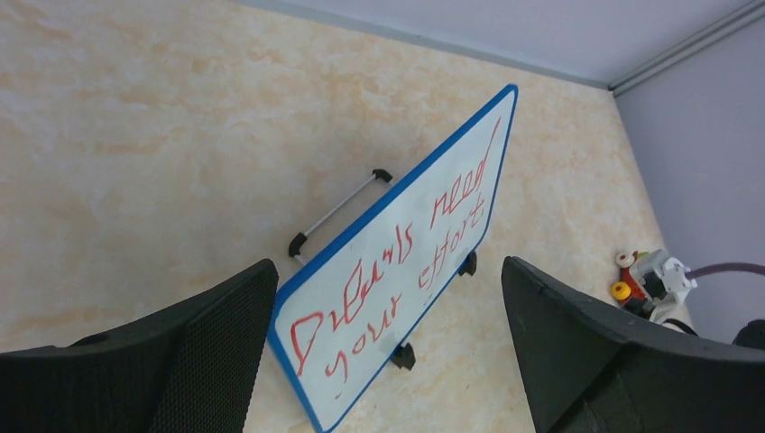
[INFO] the whiteboard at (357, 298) approach depth from the gripper tips: 1.9 in
[INFO] sideways move to the whiteboard: left 0.8 in
